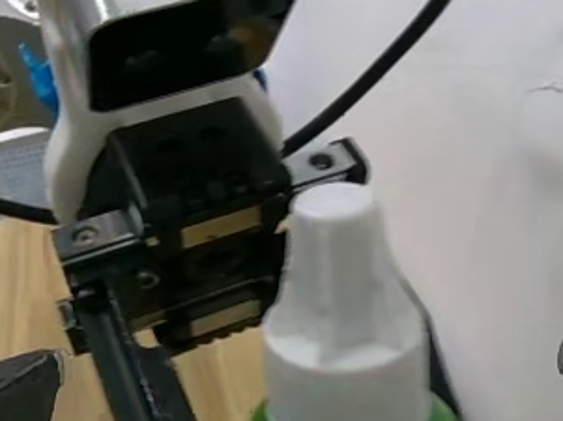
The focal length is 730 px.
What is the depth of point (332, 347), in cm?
11.0
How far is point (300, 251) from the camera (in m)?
0.108
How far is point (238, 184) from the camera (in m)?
0.162
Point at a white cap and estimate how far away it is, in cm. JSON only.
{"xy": [346, 339], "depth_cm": 10.9}
